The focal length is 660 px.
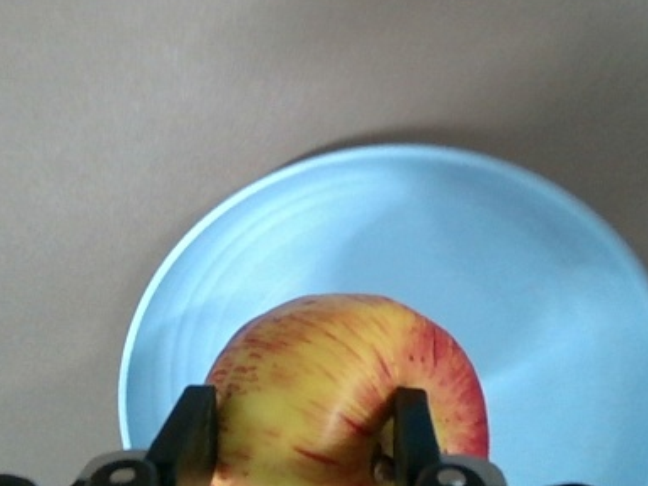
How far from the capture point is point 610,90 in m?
0.230

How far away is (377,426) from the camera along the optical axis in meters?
0.148

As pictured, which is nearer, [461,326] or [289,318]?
[289,318]

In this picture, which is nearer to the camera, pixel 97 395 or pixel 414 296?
pixel 414 296

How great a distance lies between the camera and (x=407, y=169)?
0.738 ft

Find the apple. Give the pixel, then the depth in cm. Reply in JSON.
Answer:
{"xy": [343, 436], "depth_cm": 14.4}

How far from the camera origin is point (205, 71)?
23.5cm

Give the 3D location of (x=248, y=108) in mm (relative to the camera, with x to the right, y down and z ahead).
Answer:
(-27, -49, 238)

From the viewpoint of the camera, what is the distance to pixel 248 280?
0.818ft

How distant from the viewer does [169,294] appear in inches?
9.59

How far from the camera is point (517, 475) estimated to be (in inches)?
10.52

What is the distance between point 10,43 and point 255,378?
6.55 inches

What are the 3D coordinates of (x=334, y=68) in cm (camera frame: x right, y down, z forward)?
(0.4, -6.3, 23.3)

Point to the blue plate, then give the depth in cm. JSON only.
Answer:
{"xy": [540, 296], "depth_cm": 24.3}

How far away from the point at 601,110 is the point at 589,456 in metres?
0.134

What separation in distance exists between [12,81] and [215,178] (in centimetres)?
8.2

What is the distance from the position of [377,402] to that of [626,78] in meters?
0.158

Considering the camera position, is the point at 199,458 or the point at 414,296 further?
the point at 414,296

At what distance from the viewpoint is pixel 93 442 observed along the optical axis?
0.283 meters
